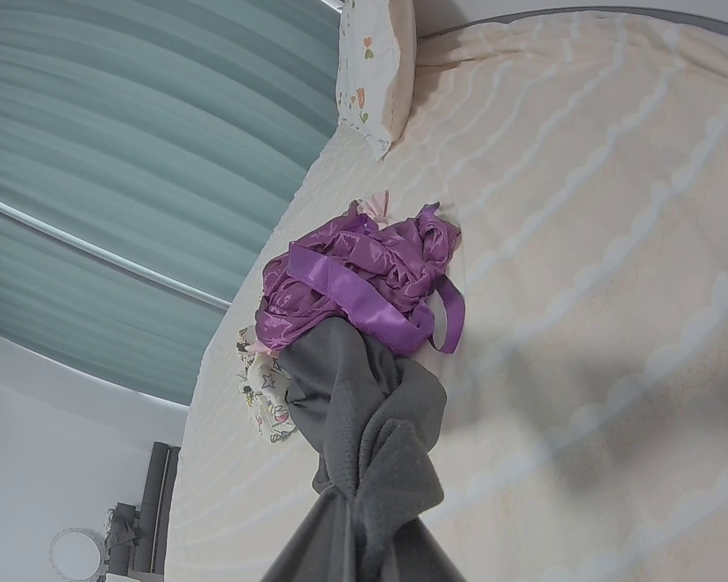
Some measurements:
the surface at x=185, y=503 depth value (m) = 0.83
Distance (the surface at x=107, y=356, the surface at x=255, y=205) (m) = 2.00
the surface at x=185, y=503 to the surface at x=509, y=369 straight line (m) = 1.25
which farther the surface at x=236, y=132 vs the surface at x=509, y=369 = surface at x=236, y=132
